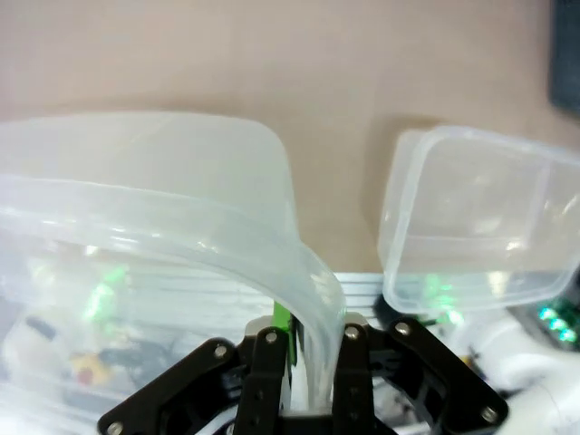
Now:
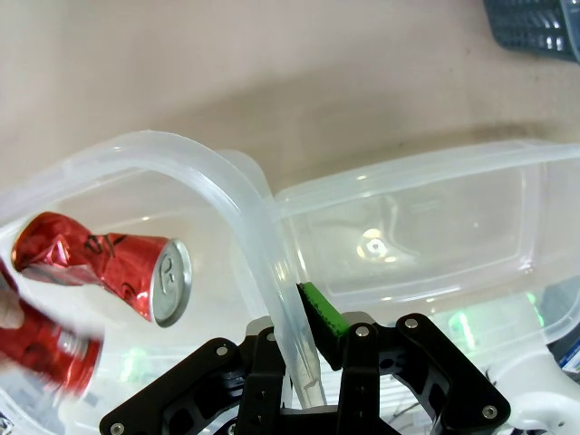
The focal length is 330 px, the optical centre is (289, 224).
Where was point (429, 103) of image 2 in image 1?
[508, 109]
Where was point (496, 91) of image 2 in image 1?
[540, 118]
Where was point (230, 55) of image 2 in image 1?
[412, 18]
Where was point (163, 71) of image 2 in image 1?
out of view
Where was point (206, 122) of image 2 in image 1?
[374, 54]
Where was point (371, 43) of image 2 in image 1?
[491, 58]
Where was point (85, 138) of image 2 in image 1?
[243, 14]
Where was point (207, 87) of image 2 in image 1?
[387, 30]
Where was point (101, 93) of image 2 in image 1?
out of view
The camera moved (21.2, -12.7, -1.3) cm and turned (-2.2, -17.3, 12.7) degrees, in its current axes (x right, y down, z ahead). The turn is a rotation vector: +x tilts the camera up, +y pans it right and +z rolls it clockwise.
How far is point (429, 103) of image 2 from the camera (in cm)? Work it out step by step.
Match in image 1: (508, 109)
Lens distortion: too large to triangulate
Depth ≈ 25.7 cm
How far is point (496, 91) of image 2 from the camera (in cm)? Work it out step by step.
Match in image 1: (540, 118)
Lens distortion: too large to triangulate
Depth ≈ 24.1 cm
